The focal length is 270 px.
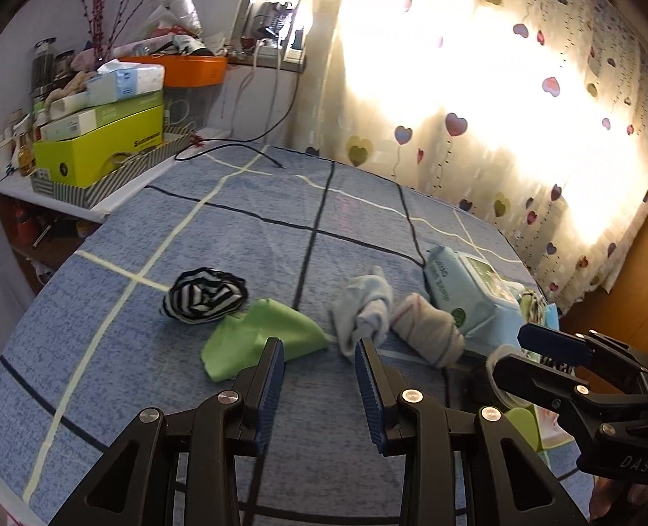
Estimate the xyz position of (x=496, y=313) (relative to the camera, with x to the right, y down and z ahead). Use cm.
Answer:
(18.0, 5.0, 23.3)

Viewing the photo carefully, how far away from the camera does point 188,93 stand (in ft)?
1.64

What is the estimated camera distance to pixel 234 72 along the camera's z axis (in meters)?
0.56

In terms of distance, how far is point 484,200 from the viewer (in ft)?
2.26

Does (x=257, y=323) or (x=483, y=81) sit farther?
(x=483, y=81)

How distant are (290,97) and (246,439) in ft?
2.41

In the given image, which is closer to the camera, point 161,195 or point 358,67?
point 161,195

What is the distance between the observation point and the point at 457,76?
1.631ft

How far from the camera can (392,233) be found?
419 millimetres

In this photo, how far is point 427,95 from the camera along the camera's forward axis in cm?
54.5

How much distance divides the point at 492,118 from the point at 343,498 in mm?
820

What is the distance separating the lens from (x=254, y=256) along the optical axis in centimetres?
29.1

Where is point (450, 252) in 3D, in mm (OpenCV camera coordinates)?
(166, -16, 323)

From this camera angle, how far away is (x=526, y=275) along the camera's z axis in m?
0.47

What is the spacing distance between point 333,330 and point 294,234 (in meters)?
0.14

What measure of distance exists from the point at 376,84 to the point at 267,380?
25.52 inches

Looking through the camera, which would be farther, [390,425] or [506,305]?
[506,305]

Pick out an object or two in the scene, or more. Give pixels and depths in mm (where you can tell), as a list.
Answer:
- black-and-white striped sock ball [203,295]: 203 mm
- flat green cloth [266,334]
- desk [231,256]: 280 mm
- rolled pale blue sock [364,310]: 214 mm
